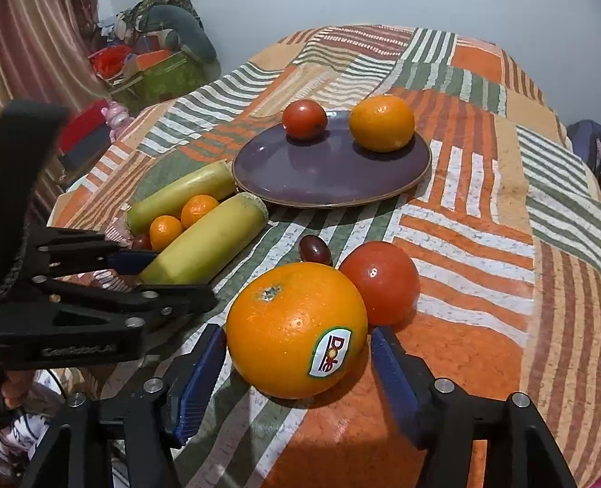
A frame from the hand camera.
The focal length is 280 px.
1. I'd like the distance from the camera to the spot at pixel (234,274). Report lengths in cm. Use a full sentence.
From the viewpoint of this photo, the spot at pixel (234,274) is 18.3 cm away.
2. Work out how far the spot at pixel (250,306) is from the camera's viewpoint. Report lengths in cm. Use a full sentence.
Relative to the camera, the spot at pixel (250,306) sits at a depth of 10.8 cm.
3. Note to self: check how much farther the spot at pixel (124,185) is from the camera than the spot at pixel (425,405). Report lengths in cm. Use a full sentence.
The spot at pixel (124,185) is more remote from the camera than the spot at pixel (425,405) by 25.7 cm.
